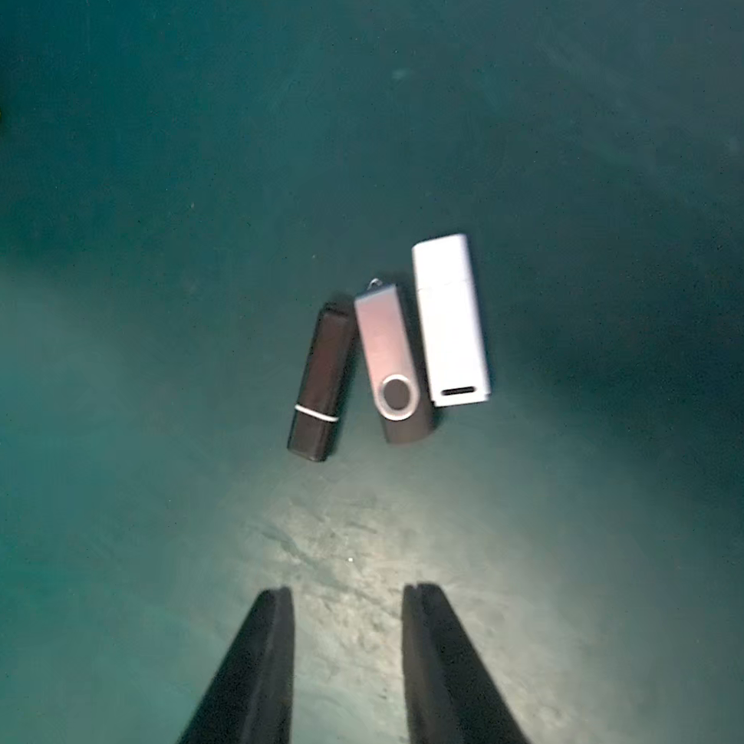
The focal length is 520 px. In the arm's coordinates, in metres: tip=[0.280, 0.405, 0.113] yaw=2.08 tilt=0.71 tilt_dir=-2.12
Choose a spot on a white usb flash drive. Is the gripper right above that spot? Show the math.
White usb flash drive: pixel (441, 258)
Spot straight below the gripper: (444, 529)
Offset right in the image ≈ 0.002 m
Offset up in the image ≈ 0.092 m
Image right, in the arm's axes = (cos(yaw), sin(yaw)) = (cos(2.08), sin(2.08)) = (-0.487, 0.873)
Image up, in the arm's axes = (-sin(yaw), cos(yaw)) = (-0.873, -0.487)
Move = offset right * image right + offset up * image up = 0.002 * (-0.487, 0.873) + 0.092 * (-0.873, -0.487) = (-0.081, -0.043) m
Target = tip + move = (0.280, 0.405) + (-0.081, -0.043) = (0.199, 0.362) m
Length of the move = sqrt((-0.081)^2 + (-0.043)^2) = 0.092 m
Lined up (within 0.02 m)? 0.092 >= 0.02, so no
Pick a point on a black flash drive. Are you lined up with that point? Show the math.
Black flash drive: pixel (324, 383)
Spot straight below the gripper: (444, 529)
Offset right in the image ≈ -0.045 m
Offset up in the image ≈ 0.049 m
Image right, in the arm's axes = (cos(yaw), sin(yaw)) = (cos(2.08), sin(2.08)) = (-0.487, 0.873)
Image up, in the arm's axes = (-sin(yaw), cos(yaw)) = (-0.873, -0.487)
Move = offset right * image right + offset up * image up = -0.045 * (-0.487, 0.873) + 0.049 * (-0.873, -0.487) = (-0.021, -0.063) m
Target = tip + move = (0.280, 0.405) + (-0.021, -0.063) = (0.259, 0.342) m
Length of the move = sqrt((-0.021)^2 + (-0.063)^2) = 0.066 m
Lined up (within 0.02 m)? 0.066 >= 0.02, so no
